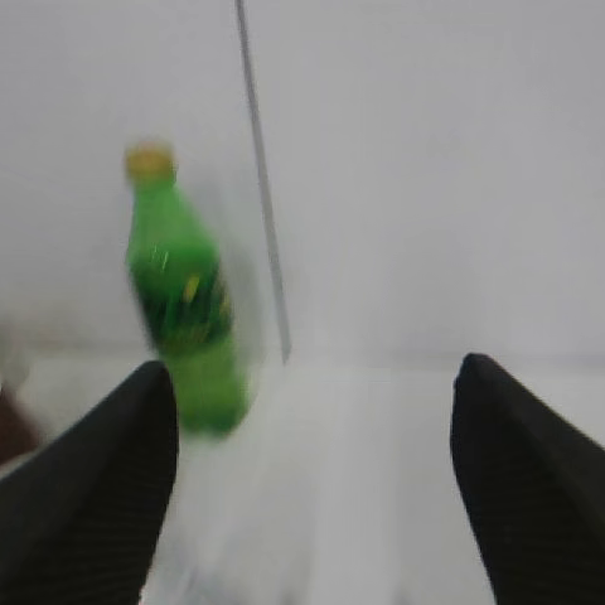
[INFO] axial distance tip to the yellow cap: 25.3 cm
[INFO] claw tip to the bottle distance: 26.0 cm
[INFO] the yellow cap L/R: Left
